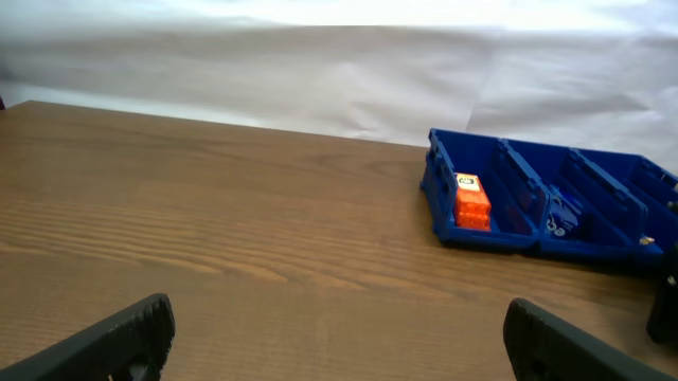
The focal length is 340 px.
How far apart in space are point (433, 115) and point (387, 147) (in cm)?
9.6

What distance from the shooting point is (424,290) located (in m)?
0.331

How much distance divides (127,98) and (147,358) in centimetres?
64.9

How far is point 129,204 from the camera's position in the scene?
0.393 m

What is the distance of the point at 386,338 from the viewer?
0.281 meters

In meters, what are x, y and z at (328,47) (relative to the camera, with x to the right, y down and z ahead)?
(-0.004, -0.229, 0.543)

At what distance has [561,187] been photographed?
0.471 m

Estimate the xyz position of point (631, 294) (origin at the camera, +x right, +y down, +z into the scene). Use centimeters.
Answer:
(31.4, 10.8, 35.6)

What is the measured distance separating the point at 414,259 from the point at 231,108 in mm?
424

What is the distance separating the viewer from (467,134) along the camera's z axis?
1.544 feet

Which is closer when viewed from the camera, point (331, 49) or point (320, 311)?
point (320, 311)

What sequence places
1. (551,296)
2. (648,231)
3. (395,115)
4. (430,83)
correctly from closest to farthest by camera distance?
(551,296)
(648,231)
(430,83)
(395,115)

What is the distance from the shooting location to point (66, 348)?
67mm

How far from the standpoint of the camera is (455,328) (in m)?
0.297

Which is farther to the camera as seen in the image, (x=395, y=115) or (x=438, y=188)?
(x=395, y=115)

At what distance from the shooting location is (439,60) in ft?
1.779

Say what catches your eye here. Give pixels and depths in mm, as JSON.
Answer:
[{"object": "tray", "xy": [498, 242], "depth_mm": 371}, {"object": "orange candy", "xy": [473, 201], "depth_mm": 394}, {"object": "white backdrop", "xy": [317, 73], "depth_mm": 568}]

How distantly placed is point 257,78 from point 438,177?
344 millimetres
